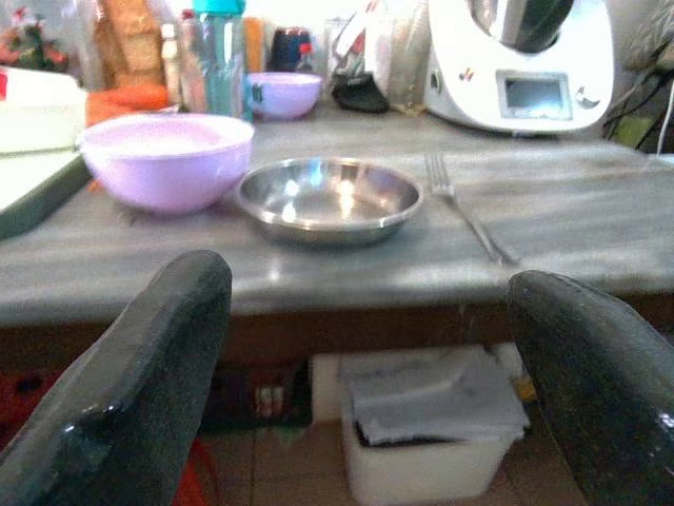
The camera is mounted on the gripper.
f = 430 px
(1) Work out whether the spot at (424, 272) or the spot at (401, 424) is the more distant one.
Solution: spot at (401, 424)
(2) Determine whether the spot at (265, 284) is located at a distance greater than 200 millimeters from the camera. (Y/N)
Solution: Y.
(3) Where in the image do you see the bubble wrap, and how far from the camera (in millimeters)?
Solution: No bubble wrap in this image.
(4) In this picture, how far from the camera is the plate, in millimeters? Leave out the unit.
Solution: 404
